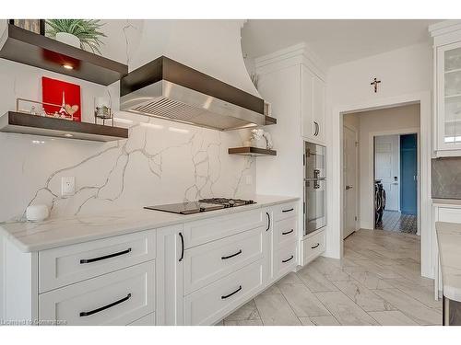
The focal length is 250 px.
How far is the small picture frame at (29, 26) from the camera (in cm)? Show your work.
Edge pixels: (8, 23), (45, 23)
Physical size ≈ 18.5 cm
Apparent size = 45 - 8 = 37 px
Depth = focal length · physical size / apparent size = 250 · 18.5 / 37 = 125.0 cm
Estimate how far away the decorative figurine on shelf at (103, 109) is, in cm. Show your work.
Edge pixels: (104, 96), (103, 124)
Physical size ≈ 18.0 cm
Apparent size = √((104 - 103)² + (124 - 96)²) = 28 px
Depth = focal length · physical size / apparent size = 250 · 18.0 / 28 = 160.7 cm
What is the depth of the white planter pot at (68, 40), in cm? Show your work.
Edge pixels: (55, 35), (80, 43)
Physical size ≈ 14.4 cm
Apparent size = √((80 - 55)² + (43 - 35)²) = 26 px
Depth = focal length · physical size / apparent size = 250 · 14.4 / 26 = 138.5 cm
